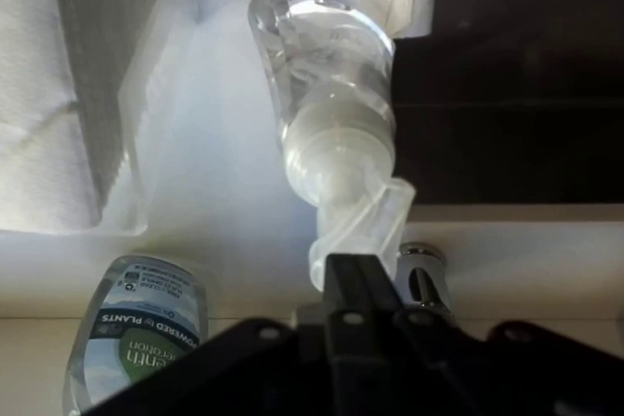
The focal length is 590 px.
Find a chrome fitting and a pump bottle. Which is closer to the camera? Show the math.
Chrome fitting: at (422, 276), depth ≈ 40.3 cm
Pump bottle: at (329, 93), depth ≈ 22.8 cm
Depths: 22.8 < 40.3
Answer: pump bottle
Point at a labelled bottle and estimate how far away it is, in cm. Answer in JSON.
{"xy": [146, 328], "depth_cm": 38.3}
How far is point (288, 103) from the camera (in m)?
0.238
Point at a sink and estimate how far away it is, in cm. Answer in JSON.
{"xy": [570, 150], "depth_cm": 48.0}
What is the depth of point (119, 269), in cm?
42.4
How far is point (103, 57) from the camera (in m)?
0.172
